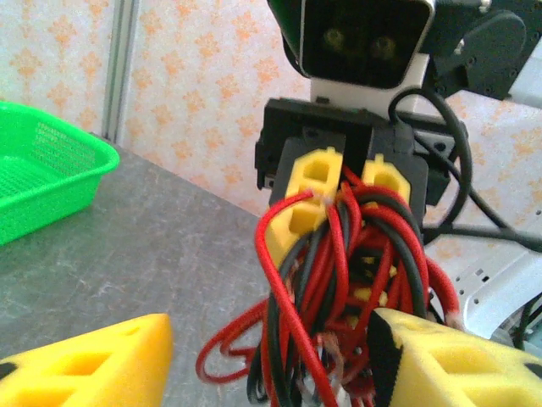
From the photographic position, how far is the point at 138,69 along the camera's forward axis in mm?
777

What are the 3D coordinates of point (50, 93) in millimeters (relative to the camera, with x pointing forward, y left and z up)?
(667, 438, 223)

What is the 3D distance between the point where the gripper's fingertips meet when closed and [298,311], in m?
0.010

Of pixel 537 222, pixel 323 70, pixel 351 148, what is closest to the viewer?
pixel 323 70

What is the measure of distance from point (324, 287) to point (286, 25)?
100 millimetres

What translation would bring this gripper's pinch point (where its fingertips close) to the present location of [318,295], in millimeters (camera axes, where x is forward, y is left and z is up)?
(8, -14, 7)

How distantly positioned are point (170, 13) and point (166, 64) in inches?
4.07

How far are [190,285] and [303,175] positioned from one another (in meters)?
0.408

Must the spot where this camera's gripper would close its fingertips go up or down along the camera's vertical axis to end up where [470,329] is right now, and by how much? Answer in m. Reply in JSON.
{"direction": "down", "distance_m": 0.104}

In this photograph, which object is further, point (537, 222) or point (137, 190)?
point (137, 190)

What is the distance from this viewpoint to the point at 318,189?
134 mm

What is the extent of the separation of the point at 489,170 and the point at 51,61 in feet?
2.837

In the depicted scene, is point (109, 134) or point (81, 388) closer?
point (81, 388)

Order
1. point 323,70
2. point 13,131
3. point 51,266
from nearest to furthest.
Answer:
1. point 323,70
2. point 51,266
3. point 13,131

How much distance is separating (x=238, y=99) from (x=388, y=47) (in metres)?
0.638

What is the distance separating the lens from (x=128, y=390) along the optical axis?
0.221 feet

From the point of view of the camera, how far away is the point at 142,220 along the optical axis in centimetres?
59.1

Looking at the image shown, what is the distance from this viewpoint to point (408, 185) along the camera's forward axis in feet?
0.444

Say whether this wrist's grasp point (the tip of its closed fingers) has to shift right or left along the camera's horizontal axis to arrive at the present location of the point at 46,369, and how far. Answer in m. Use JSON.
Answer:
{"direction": "left", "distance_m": 0.044}

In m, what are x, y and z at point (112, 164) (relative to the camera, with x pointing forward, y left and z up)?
(0.528, 0.246, 0.063)

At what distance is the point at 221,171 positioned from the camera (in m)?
0.802

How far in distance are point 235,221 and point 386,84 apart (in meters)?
0.574

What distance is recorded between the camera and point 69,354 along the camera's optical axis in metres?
0.071

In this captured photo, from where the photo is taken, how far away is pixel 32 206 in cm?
42.9

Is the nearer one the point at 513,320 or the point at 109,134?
the point at 513,320

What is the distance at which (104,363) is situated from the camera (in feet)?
0.215

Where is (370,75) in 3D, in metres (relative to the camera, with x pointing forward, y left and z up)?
(0.132, -0.041, 0.051)
